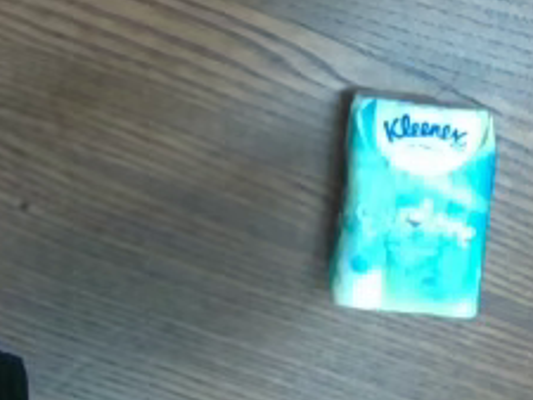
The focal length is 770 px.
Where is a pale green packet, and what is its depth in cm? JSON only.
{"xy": [411, 247], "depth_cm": 26.9}
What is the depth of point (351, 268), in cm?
26.8
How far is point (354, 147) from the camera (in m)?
0.269
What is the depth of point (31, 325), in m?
0.282
